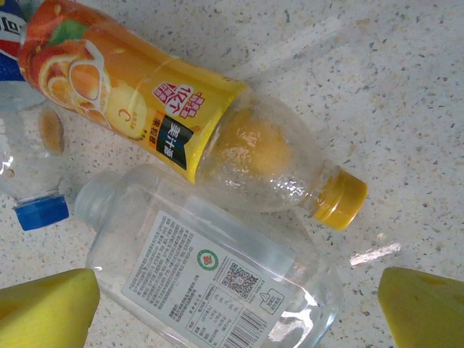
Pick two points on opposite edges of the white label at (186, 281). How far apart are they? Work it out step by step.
Actual span ~ 8.3 cm
Endpoints: (140, 253), (268, 332)
Span in pixels = sqrt((268 - 140)**2 + (332 - 253)**2) = 150 px
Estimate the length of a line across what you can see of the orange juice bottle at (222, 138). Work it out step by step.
Actual span ~ 20.1 cm
Endpoints: (25, 32), (357, 211)
Span in pixels = sqrt((357 - 25)**2 + (211 - 32)**2) = 377 px
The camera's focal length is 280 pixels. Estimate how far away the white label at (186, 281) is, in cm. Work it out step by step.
Distance from the camera = focal length * actual span / span in pixels = 280 * 8.3 / 150 = 15.5 cm
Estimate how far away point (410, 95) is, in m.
0.166
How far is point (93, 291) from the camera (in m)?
0.090
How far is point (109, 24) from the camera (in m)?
0.157
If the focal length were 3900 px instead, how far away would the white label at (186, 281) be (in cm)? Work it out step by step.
Distance from the camera = focal length * actual span / span in pixels = 3900 * 8.3 / 150 = 215.8 cm
